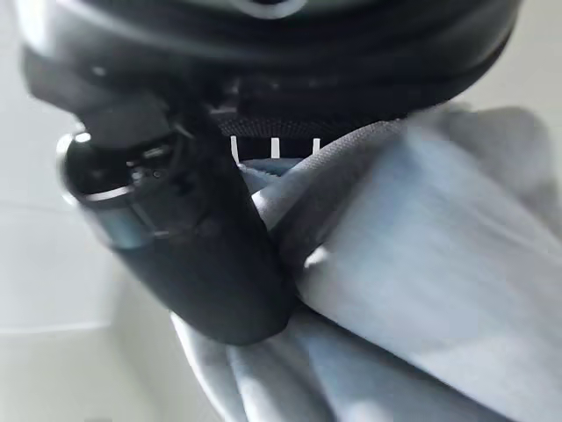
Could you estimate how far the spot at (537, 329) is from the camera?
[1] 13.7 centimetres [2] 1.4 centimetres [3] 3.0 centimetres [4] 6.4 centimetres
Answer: 4
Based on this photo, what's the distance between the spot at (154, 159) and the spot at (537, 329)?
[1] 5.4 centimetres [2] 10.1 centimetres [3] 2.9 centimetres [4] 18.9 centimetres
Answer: 2
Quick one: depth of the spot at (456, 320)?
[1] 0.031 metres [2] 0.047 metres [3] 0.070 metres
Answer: 3
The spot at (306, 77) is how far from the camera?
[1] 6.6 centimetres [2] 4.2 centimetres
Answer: 1
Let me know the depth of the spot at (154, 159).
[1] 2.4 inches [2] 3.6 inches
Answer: 1
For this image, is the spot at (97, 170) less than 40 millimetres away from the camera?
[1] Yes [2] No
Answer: 2
